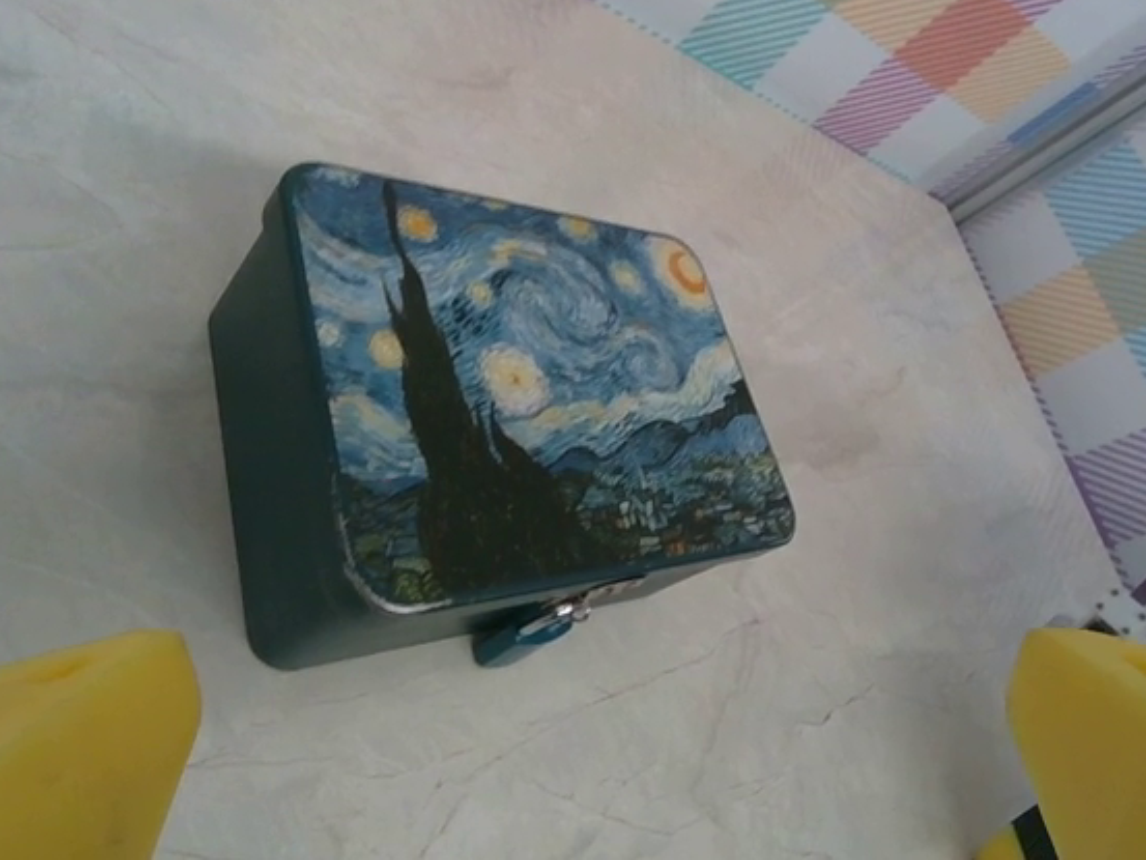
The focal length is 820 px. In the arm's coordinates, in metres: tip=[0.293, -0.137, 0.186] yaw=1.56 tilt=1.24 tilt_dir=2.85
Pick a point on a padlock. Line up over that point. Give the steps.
Padlock: pixel (525, 635)
Going straight down, the gripper lands at: (161, 858)
Error right in the picture ≈ 0.081 m
Error up in the picture ≈ 0.066 m
Picture right, in the arm's axes = (cos(yaw), sin(yaw)) = (cos(1.56), sin(1.56)) = (0.011, 1.000)
Picture up, in the arm's axes = (-sin(yaw), cos(yaw)) = (-1.000, 0.011)
Move = error right × picture right + error up × picture up = 0.081 × (0.011, 1.000) + 0.066 × (-1.000, 0.011) = (-0.065, 0.082) m
New position = tip + move = (0.293, -0.137) + (-0.065, 0.082) = (0.228, -0.055) m
Distance to move = √((-0.065)² + 0.082²) = 0.105 m
Lined up to begin with (within 0.02 m)? 0.105 ≥ 0.02, so no
